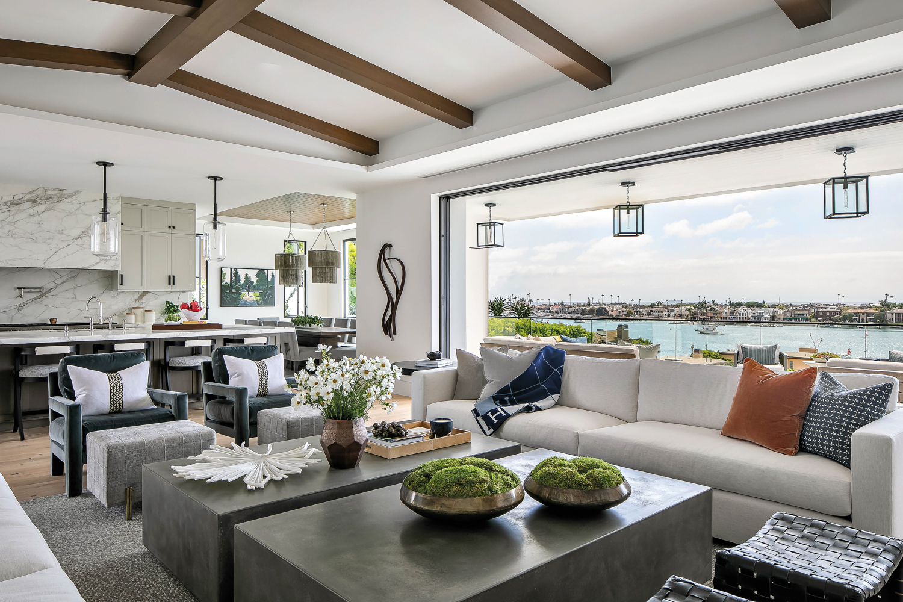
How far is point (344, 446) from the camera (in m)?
2.467
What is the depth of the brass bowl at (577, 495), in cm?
187.7
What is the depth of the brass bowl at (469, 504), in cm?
177.1
